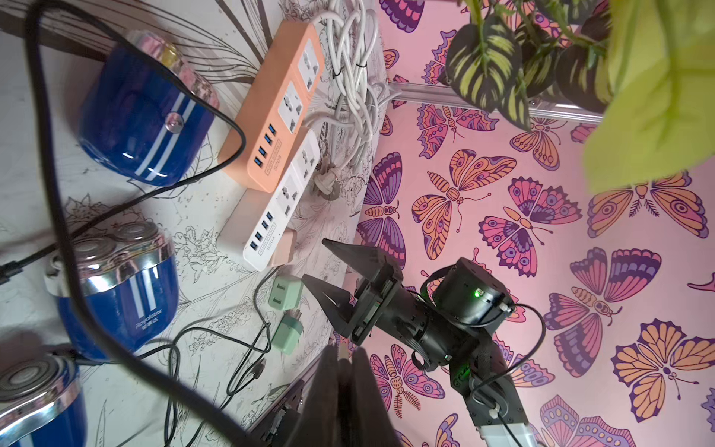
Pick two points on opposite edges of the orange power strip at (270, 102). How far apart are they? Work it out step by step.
True span ≈ 5.8 cm
Edges: (247, 94), (305, 115)
Apparent span = √((305 - 247)² + (115 - 94)²) = 62 px
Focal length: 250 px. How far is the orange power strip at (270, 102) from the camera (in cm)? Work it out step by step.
Distance from the camera = focal length × true span / apparent span = 250 × 5.8 / 62 = 23.4 cm
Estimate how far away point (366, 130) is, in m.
0.43
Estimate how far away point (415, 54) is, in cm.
62.3
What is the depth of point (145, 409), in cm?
20.1
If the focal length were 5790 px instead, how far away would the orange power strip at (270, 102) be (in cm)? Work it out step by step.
Distance from the camera = focal length × true span / apparent span = 5790 × 5.8 / 62 = 541.6 cm
